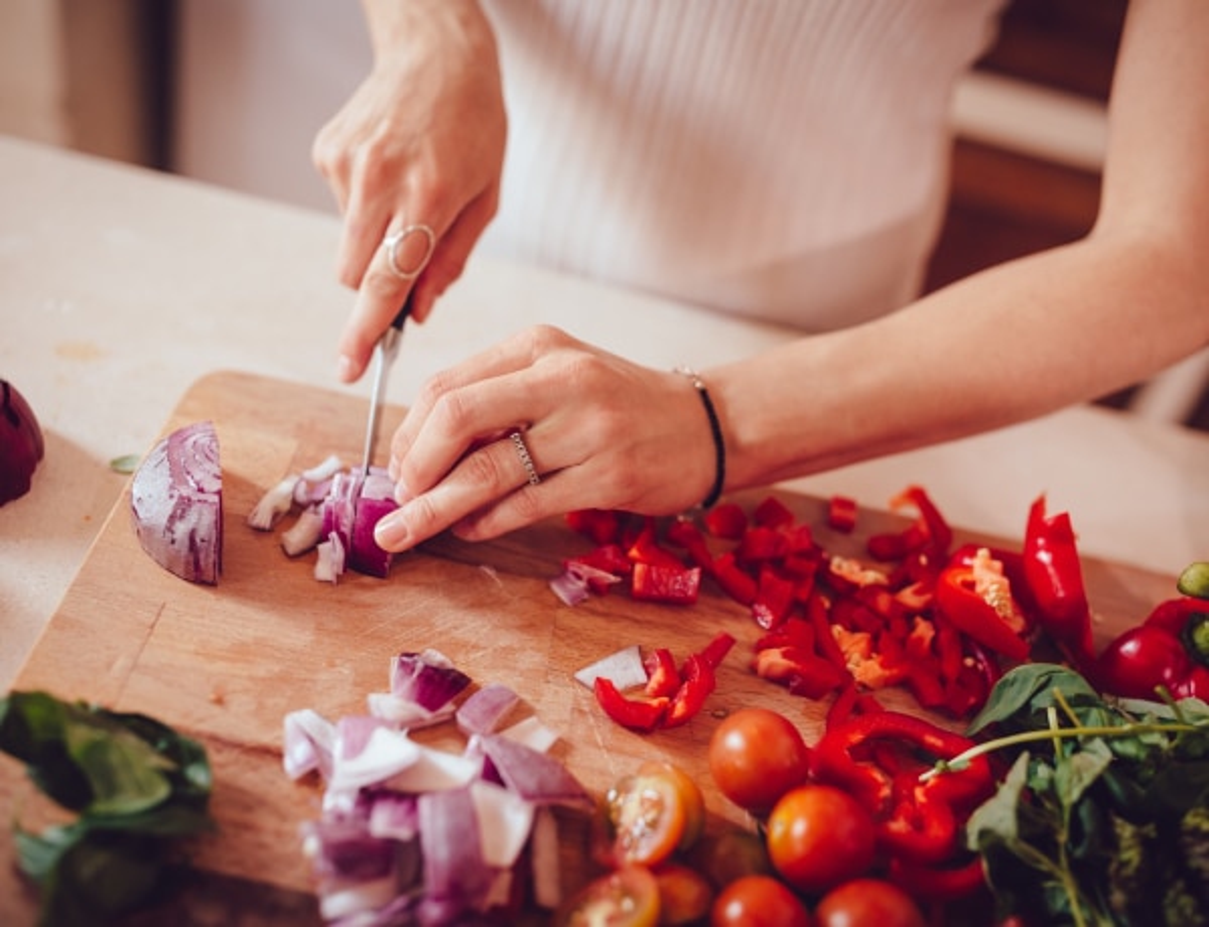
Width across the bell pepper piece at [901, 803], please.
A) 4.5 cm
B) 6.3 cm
B)
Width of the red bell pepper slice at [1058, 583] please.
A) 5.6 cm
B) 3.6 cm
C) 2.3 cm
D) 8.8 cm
C)
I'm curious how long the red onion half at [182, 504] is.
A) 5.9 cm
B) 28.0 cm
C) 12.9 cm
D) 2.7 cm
A)
